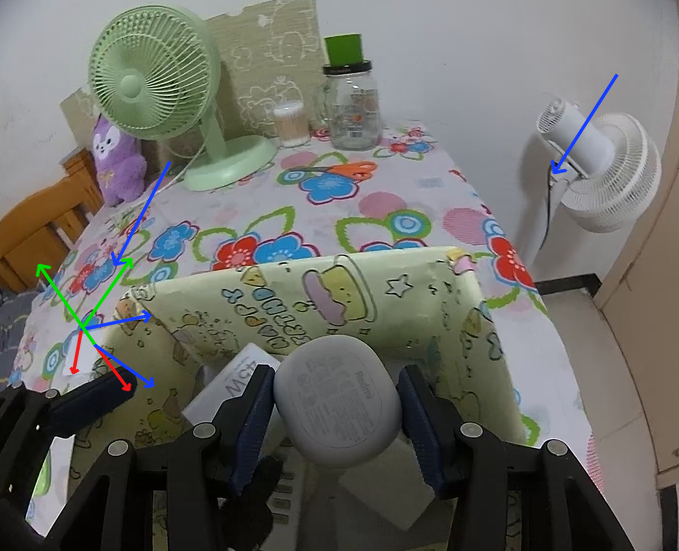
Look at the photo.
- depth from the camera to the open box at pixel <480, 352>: 10.8 cm
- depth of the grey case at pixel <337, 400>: 10.1 cm
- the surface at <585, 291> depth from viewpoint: 103.3 cm
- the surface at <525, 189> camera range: 66.9 cm
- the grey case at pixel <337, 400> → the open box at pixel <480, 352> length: 5.9 cm
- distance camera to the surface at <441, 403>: 8.9 cm
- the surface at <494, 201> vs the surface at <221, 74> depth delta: 25.3 cm
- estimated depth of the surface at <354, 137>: 42.9 cm
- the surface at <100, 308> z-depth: 29.5 cm
